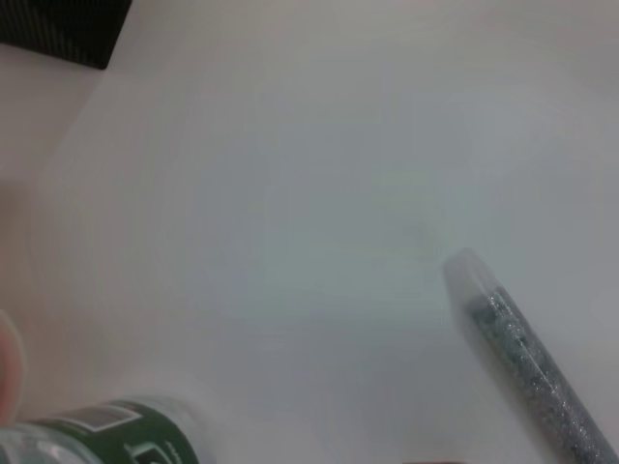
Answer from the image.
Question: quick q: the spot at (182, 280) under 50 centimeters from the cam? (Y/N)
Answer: Y

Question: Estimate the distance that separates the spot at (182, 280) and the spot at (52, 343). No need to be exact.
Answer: Roughly 5 centimeters

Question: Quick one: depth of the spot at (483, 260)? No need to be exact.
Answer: Roughly 21 centimeters

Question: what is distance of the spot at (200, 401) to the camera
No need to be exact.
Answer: Roughly 21 centimeters

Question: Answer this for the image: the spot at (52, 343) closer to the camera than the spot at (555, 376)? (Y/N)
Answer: N

